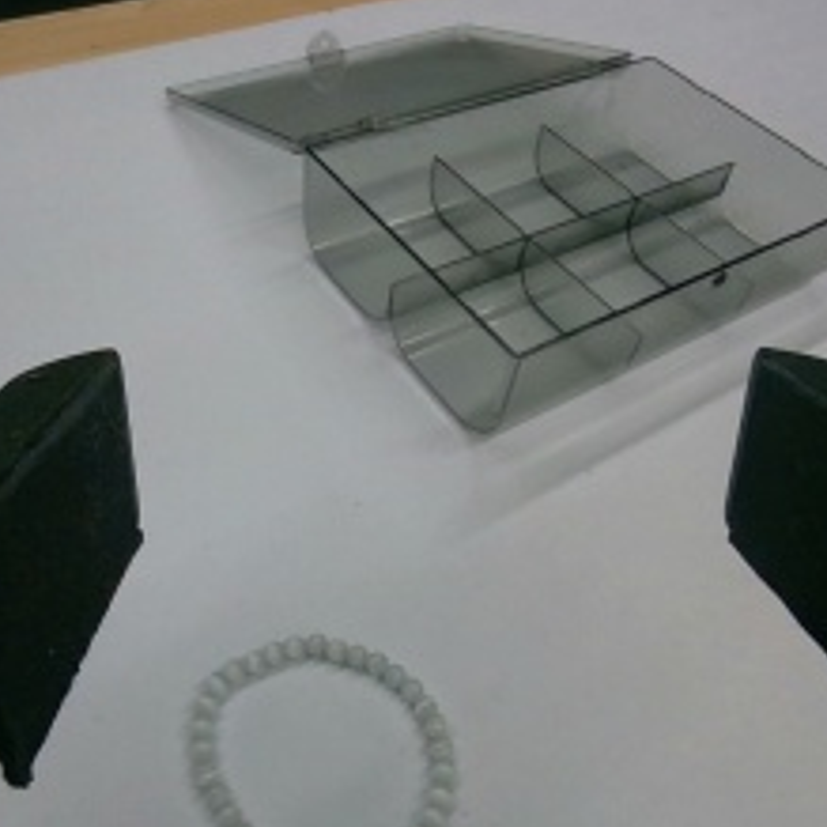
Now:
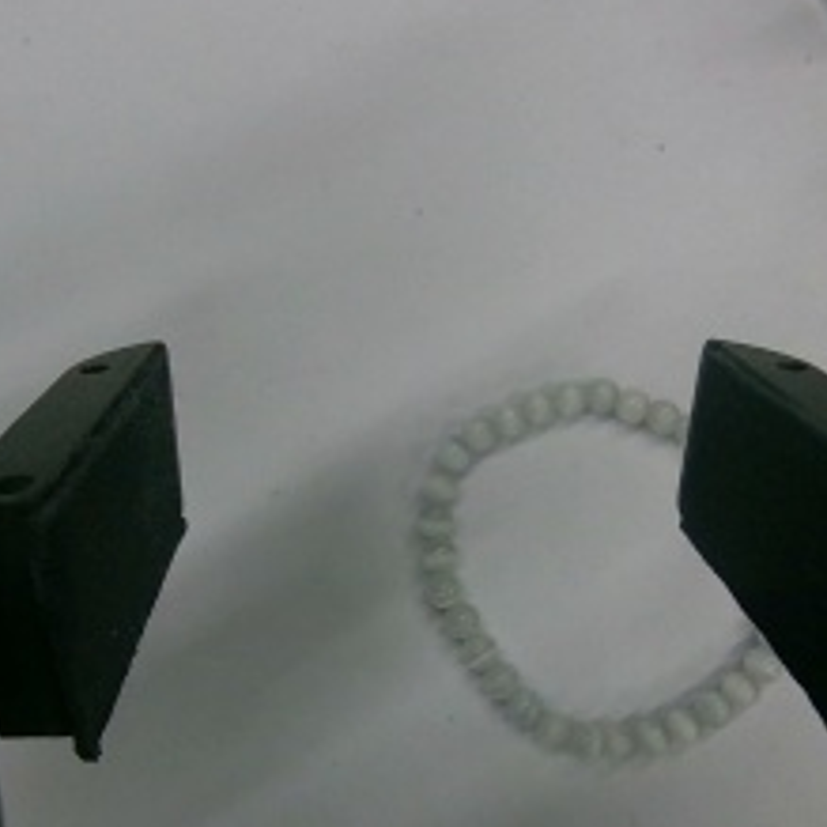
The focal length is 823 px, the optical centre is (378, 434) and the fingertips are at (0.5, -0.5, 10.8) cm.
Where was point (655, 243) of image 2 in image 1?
[351, 554]
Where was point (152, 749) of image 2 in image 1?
out of view
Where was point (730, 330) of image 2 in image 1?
[403, 602]
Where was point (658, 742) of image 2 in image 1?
out of view
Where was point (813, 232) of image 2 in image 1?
[455, 544]
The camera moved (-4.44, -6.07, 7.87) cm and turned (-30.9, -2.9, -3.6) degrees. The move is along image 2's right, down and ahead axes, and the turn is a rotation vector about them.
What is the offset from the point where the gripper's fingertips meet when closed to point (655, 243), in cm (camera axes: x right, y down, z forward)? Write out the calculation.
Match in image 1: (351, 554)
Lens distortion: small
Corrected for the turn = (351, 554) rotated by (30.9, 2.9, 3.6) degrees = (400, 91)
Disparity in x = 400 − 655 = -255 px
Pixels from centre = 400 − 378 = 22 px
Depth = (focal length × move right − pixels from centre × move ahead) ÷ disparity = (823 × (-4.44) − 22 × 7.87) ÷ (-255) = (-3654.12 − 173.14) ÷ (-255) = -3827.26 ÷ (-255) = 15.0 cm
Right of the camera = (x − centre x) × depth ÷ focal length = (655 − 378) × 15.0 ÷ 823 = 5.0 cm
Down from the camera = (y − centre y) × depth ÷ focal length = (243 − 434) × 15.0 ÷ 823 = -3.5 cm
From the fingertips = (right, down, depth) − fingertips = (5.0, -3.5, 15.0) − (0.5, -0.5, 10.8) = (4.5, -3.0, 4.2) cm
If I closed now, would that point be between the fingertips? no
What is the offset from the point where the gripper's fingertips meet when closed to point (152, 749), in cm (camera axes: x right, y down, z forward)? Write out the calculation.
Match in image 1: out of view, so can't triangulate
Depth ≈ 13.4 cm
Right of the camera = (x − centre x) × depth ÷ focal length = (152 − 378) × 13.4 ÷ 823 = -3.7 cm
Down from the camera = (y − centre y) × depth ÷ focal length = (749 − 434) × 13.4 ÷ 823 = 5.1 cm
From the fingertips = (right, down, depth) − fingertips = (-3.7, 5.1, 13.4) − (0.5, -0.5, 10.8) = (-4.2, 5.6, 2.6) cm
If I closed now, would that point be between the fingertips? no
